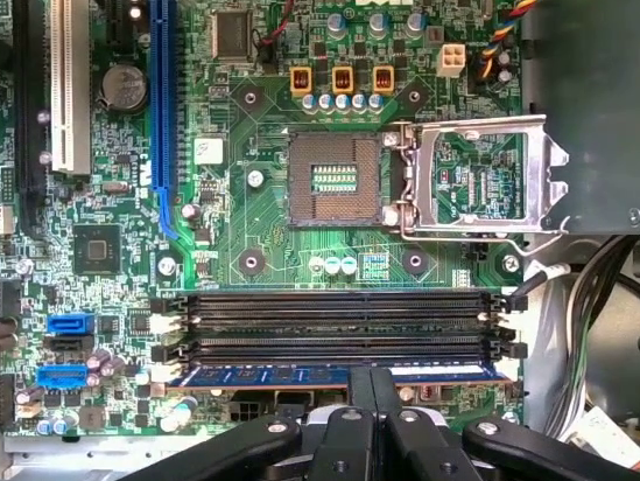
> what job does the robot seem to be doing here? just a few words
handling a computer memory stick
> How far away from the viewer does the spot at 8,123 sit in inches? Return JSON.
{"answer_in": 8.6}
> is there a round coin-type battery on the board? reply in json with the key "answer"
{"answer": "yes"}
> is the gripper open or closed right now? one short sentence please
the gripper looks closed, with its fingertips together.
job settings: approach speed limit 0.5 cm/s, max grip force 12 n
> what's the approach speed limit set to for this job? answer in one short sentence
the approach speed limit is 0.5 cm/s.
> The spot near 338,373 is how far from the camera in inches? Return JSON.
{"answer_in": 7.7}
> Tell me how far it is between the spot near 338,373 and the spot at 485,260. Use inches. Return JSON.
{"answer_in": 3.3}
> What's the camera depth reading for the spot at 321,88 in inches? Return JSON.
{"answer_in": 8.3}
